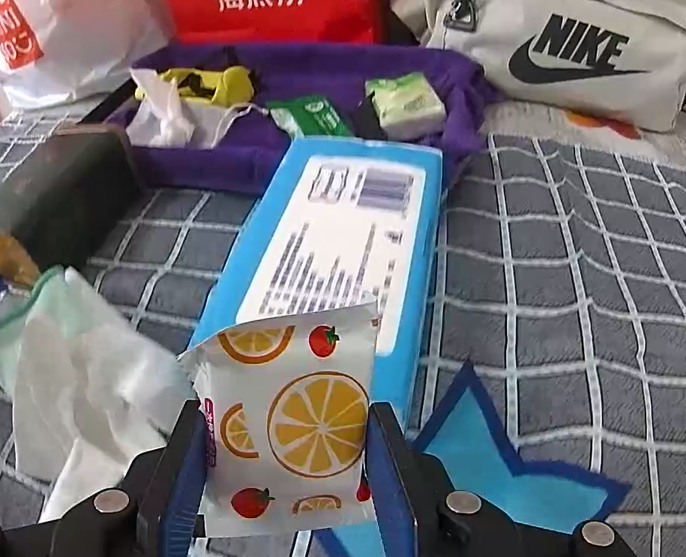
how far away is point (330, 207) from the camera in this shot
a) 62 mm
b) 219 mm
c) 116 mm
b)
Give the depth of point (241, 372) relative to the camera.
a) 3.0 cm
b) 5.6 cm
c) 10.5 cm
c)
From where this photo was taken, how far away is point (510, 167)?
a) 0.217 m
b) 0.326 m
b)
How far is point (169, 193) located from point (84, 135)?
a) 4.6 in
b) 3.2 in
b)
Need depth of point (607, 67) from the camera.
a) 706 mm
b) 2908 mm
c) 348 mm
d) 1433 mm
c)
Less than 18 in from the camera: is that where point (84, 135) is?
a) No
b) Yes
b)
